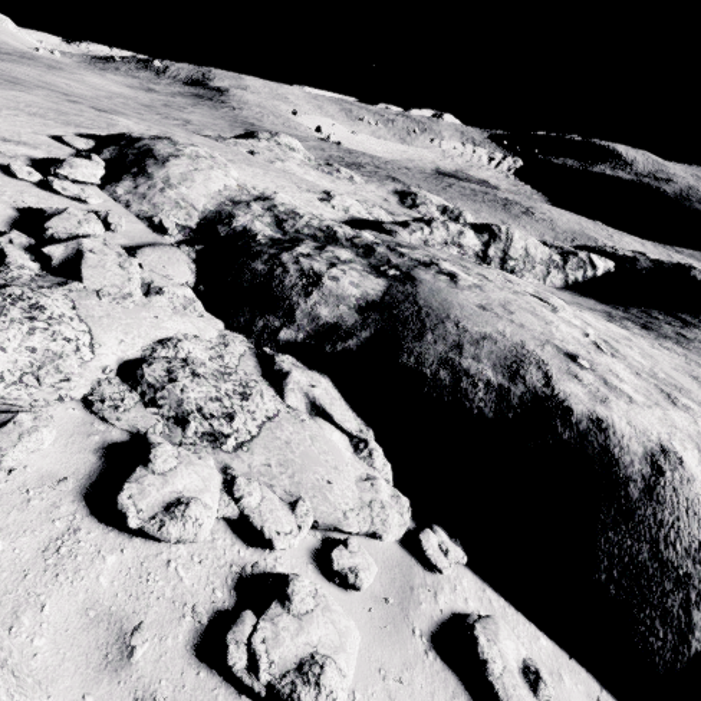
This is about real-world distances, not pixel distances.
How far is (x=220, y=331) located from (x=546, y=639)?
5614 millimetres

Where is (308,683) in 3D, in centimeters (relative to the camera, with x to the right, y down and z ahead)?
(-32, 238, 349)

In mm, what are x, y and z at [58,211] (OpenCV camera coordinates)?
(-4513, -2142, 6651)

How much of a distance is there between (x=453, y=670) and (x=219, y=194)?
9.30m

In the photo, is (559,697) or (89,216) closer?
(559,697)

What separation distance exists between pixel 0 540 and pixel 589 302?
19.9 meters

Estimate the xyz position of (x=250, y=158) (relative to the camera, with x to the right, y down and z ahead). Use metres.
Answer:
(-5.77, -11.03, 25.25)

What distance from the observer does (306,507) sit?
15.7ft

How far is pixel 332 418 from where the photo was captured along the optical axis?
615cm

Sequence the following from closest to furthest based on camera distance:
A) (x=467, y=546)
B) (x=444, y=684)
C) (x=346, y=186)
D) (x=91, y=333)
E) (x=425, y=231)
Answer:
(x=444, y=684)
(x=91, y=333)
(x=467, y=546)
(x=425, y=231)
(x=346, y=186)

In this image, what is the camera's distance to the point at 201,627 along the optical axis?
359cm

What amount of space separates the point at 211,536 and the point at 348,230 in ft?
25.3

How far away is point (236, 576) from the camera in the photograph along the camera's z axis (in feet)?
13.3

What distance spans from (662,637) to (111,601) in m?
6.10

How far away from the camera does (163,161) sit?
9838 mm

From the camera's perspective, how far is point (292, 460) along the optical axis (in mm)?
5042

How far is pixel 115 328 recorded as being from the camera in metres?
5.12

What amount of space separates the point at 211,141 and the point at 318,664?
28557 millimetres

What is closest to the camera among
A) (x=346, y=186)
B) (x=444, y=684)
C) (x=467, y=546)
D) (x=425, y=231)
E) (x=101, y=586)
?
(x=101, y=586)

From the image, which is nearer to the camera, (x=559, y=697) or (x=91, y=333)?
(x=91, y=333)

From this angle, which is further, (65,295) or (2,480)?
(65,295)

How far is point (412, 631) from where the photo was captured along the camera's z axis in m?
4.75

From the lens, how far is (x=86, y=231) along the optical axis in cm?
659
